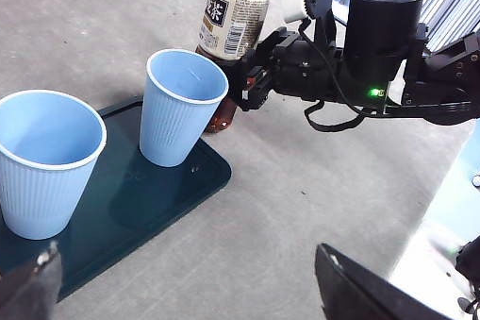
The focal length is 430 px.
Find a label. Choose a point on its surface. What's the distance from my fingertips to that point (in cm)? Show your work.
Where the fingertips would meet: at (192, 259), depth ≈ 12.3 cm
Label: at (235, 14), depth ≈ 45.6 cm
Forward = object depth - fingertip depth = 45.6 - 12.3 = 33.3 cm
Right of the fingertips ≈ 4.8 cm
Down from the fingertips ≈ -18.0 cm
Straight-line distance = √(forward² + right² + down²) = √(33.3² + 4.8² + (-18.0)²) = 38.2 cm
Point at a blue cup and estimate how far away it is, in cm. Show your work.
Location: (46, 134)
Edge pixels: (38, 90), (64, 227)
Apparent size = √((64 - 38)² + (227 - 90)²) = 139 px
Real size ≈ 12.1 cm
Depth = focal length × real size / apparent size = 430 × 12.1 / 139 = 37.4 cm
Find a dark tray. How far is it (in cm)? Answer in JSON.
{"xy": [132, 198], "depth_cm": 44.6}
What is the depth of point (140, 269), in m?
0.396
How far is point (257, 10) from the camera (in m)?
0.457
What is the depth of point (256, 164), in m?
0.553
